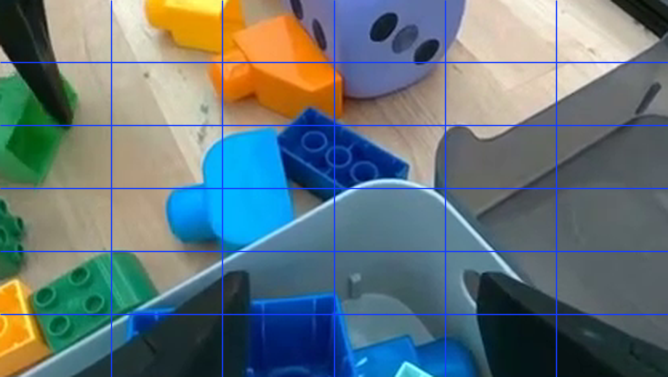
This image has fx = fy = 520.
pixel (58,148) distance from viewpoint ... 28.6 centimeters.
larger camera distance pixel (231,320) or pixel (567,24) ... Pixel (567,24).
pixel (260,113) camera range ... 30.0 centimeters.
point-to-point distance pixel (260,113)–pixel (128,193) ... 8.6 centimeters.
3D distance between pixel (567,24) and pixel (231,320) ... 32.9 centimeters.
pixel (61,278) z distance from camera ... 22.3 centimeters.
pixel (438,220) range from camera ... 17.4 centimeters.
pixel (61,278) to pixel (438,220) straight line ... 16.5 centimeters.
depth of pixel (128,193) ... 26.9 centimeters.
